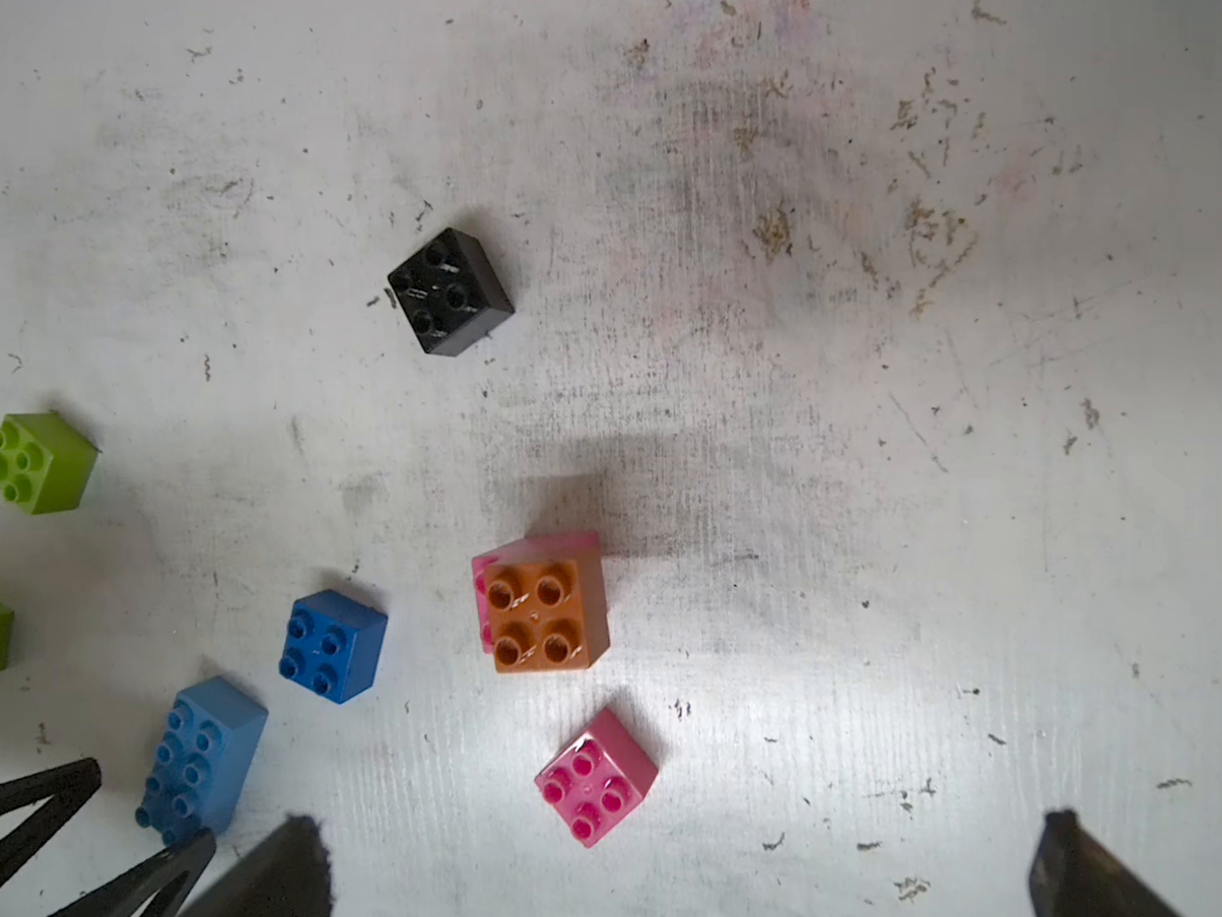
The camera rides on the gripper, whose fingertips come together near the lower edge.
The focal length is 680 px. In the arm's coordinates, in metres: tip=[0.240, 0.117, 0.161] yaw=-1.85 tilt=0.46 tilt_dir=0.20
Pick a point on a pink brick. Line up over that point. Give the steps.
Pink brick: at (599, 776)
Going straight down, the gripper lands at: (782, 600)
Gap right in the picture ≈ -0.064 m
Gap up in the picture ≈ -0.061 m
Picture right, in the arm's axes = (cos(yaw), sin(yaw)) = (cos(-1.85), sin(-1.85)) = (-0.276, -0.961)
Picture up, in the arm's axes = (-sin(yaw), cos(yaw)) = (0.961, -0.276)
Move = gap right × picture right + gap up × picture up = -0.064 × (-0.276, -0.961) + (-0.061) × (0.961, -0.276) = (-0.041, 0.078) m
New position = tip + move = (0.240, 0.117) + (-0.041, 0.078) = (0.199, 0.195) m
Distance to move = √((-0.041)² + 0.078²) = 0.088 m
Already lined up (within 0.02 m)? 0.088 ≥ 0.02, so no
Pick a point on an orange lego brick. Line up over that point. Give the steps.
Orange lego brick: at (545, 606)
Going straight down, the gripper lands at: (782, 600)
Gap right in the picture ≈ -0.065 m
Gap up in the picture ≈ 0.008 m
Picture right, in the arm's axes = (cos(yaw), sin(yaw)) = (cos(-1.85), sin(-1.85)) = (-0.276, -0.961)
Picture up, in the arm's axes = (-sin(yaw), cos(yaw)) = (0.961, -0.276)
Move = gap right × picture right + gap up × picture up = -0.065 × (-0.276, -0.961) + 0.008 × (0.961, -0.276) = (0.026, 0.060) m
New position = tip + move = (0.240, 0.117) + (0.026, 0.060) = (0.266, 0.177) m
Distance to move = √(0.026² + 0.060²) = 0.065 m
Already lined up (within 0.02 m)? 0.065 ≥ 0.02, so no
